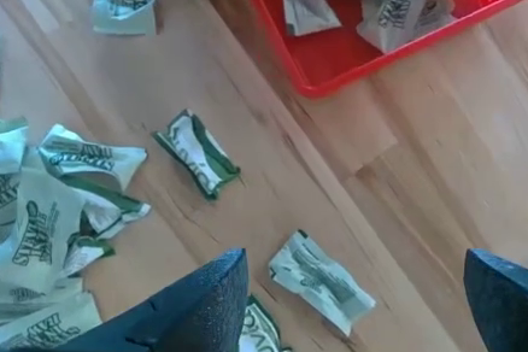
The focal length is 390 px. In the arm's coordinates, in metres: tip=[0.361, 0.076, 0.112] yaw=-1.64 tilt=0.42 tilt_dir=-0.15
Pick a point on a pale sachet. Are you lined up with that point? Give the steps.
Pale sachet: at (311, 275)
Going straight down, the gripper lands at: (334, 241)
Offset right in the image ≈ -0.014 m
Offset up in the image ≈ -0.019 m
Image right, in the arm's axes = (cos(yaw), sin(yaw)) = (cos(-1.64), sin(-1.64)) = (-0.069, -0.998)
Image up, in the arm's axes = (-sin(yaw), cos(yaw)) = (0.998, -0.069)
Move = offset right × image right + offset up × image up = -0.014 × (-0.069, -0.998) + (-0.019) × (0.998, -0.069) = (-0.018, 0.015) m
Goal = tip + move = (0.361, 0.076) + (-0.018, 0.015) = (0.343, 0.091) m
Distance to move = √((-0.018)² + 0.015²) = 0.023 m
Lined up (within 0.02 m)? 0.023 ≥ 0.02, so no
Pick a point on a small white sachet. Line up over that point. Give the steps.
Small white sachet: at (44, 329)
Going straight down, the gripper lands at: (334, 241)
Offset right in the image ≈ -0.156 m
Offset up in the image ≈ -0.045 m
Image right, in the arm's axes = (cos(yaw), sin(yaw)) = (cos(-1.64), sin(-1.64)) = (-0.069, -0.998)
Image up, in the arm's axes = (-sin(yaw), cos(yaw)) = (0.998, -0.069)
Move = offset right × image right + offset up × image up = -0.156 × (-0.069, -0.998) + (-0.045) × (0.998, -0.069) = (-0.034, 0.159) m
Goal = tip + move = (0.361, 0.076) + (-0.034, 0.159) = (0.327, 0.235) m
Distance to move = √((-0.034)² + 0.159²) = 0.163 m
Already lined up (within 0.02 m)? 0.163 ≥ 0.02, so no
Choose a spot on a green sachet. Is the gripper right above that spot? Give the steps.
Green sachet: at (188, 141)
Going straight down, the gripper lands at: (334, 241)
Offset right in the image ≈ -0.082 m
Offset up in the image ≈ 0.056 m
Image right, in the arm's axes = (cos(yaw), sin(yaw)) = (cos(-1.64), sin(-1.64)) = (-0.069, -0.998)
Image up, in the arm's axes = (-sin(yaw), cos(yaw)) = (0.998, -0.069)
Move = offset right × image right + offset up × image up = -0.082 × (-0.069, -0.998) + 0.056 × (0.998, -0.069) = (0.062, 0.078) m
Goal = tip + move = (0.361, 0.076) + (0.062, 0.078) = (0.423, 0.154) m
Distance to move = √(0.062² + 0.078²) = 0.100 m
Lined up (within 0.02 m)? 0.100 ≥ 0.02, so no
